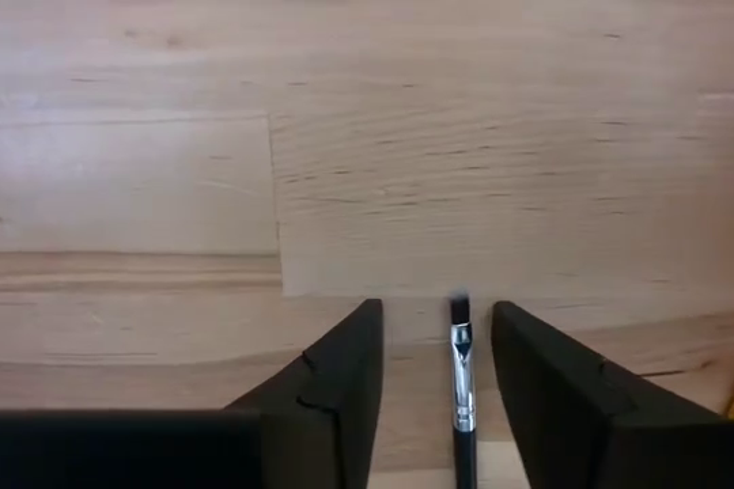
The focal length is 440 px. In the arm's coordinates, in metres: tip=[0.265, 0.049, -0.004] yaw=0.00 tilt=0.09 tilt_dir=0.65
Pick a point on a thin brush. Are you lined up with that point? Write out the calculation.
Thin brush: pixel (460, 387)
Going straight down, the gripper lands at: (433, 319)
Error right in the image ≈ 0.008 m
Error up in the image ≈ -0.021 m
Image right, in the arm's axes = (cos(yaw), sin(yaw)) = (cos(0.00), sin(0.00)) = (1.000, 0.000)
Image up, in the arm's axes = (-sin(yaw), cos(yaw)) = (0.000, 1.000)
Move = error right × image right + error up × image up = 0.008 × (1.000, 0.000) + (-0.021) × (0.000, 1.000) = (0.008, -0.021) m
Goal = tip + move = (0.265, 0.049) + (0.008, -0.021) = (0.273, 0.028) m
Length of the move = √(0.008² + (-0.021)²) = 0.022 m
Lined up (within 0.02 m)? 0.022 ≥ 0.02, so no
